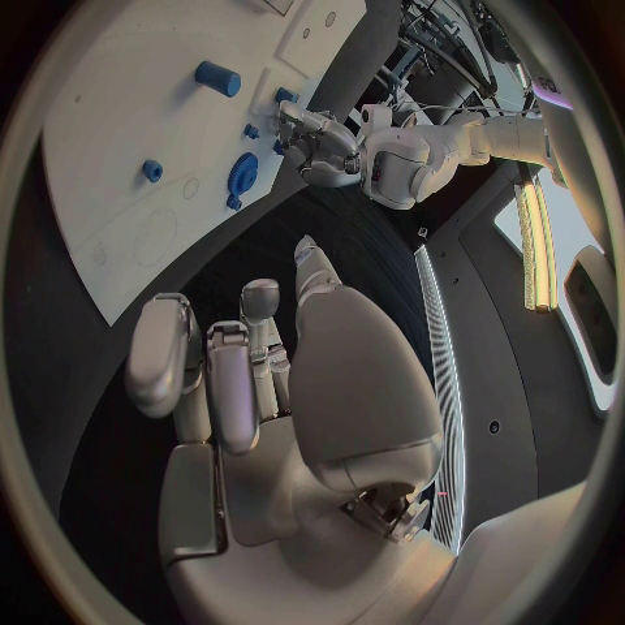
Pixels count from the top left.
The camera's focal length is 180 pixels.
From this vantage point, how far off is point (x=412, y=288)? Point (x=412, y=288) sits 6.3 ft from the camera.
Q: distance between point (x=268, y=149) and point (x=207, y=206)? A string stretched from point (x=268, y=149) to point (x=207, y=206) would measure 0.5 ft.
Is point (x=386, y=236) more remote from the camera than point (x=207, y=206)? Yes.
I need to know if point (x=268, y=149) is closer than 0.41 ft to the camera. No.
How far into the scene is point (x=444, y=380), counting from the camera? Measured from the camera, point (x=444, y=380) is 4.0 ft away.
